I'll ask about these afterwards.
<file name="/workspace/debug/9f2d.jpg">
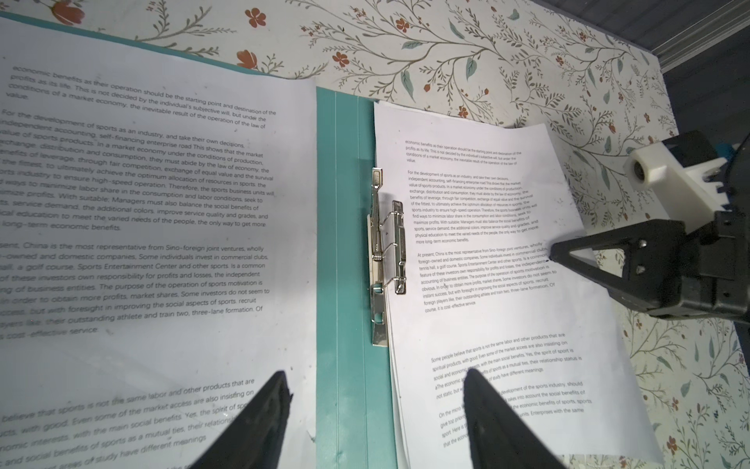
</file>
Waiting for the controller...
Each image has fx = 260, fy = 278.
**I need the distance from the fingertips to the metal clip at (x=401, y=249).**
4.7 in, roughly.

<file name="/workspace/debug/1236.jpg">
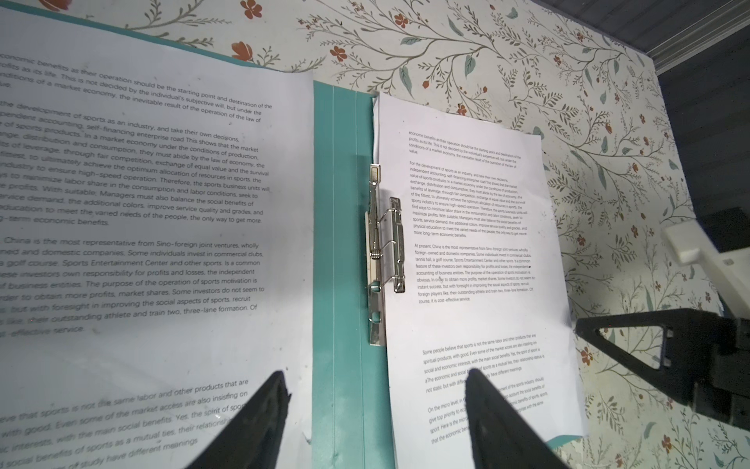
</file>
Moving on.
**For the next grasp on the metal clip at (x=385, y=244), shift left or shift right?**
right

